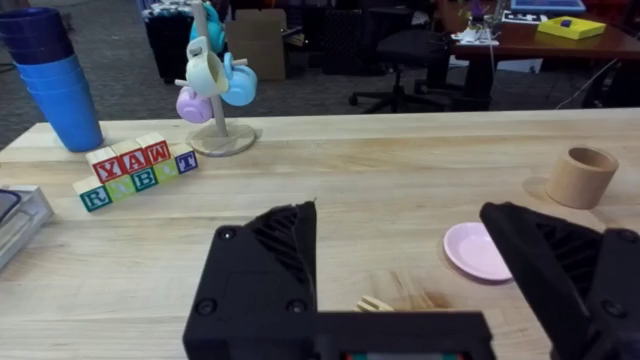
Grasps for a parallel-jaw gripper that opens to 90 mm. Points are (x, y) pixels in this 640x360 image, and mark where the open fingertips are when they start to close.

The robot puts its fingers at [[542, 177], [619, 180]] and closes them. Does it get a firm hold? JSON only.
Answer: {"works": true}

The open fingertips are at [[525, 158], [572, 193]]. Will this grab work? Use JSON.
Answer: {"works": false, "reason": "slips"}

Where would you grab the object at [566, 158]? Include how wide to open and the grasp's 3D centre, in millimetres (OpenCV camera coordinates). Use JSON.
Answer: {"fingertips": [[544, 166], [617, 190]], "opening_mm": 80, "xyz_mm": [323, -7, 449]}

